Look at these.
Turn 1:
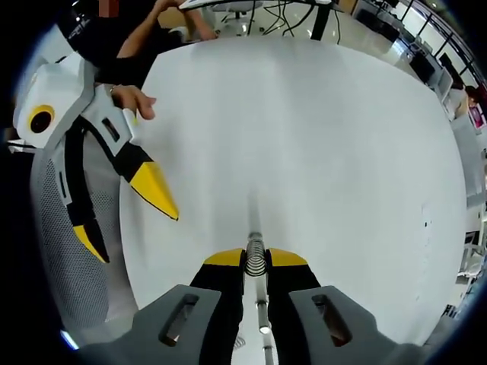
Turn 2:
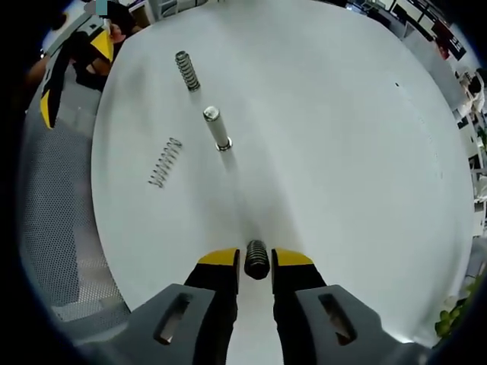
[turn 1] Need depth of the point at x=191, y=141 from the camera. Somewhere near 8.5 inches.
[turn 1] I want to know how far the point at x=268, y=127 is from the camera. The point at x=268, y=127 sits about 8.6 inches away.
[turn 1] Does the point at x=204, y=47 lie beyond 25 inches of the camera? No.
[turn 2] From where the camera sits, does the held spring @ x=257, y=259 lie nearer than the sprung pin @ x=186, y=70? Yes.
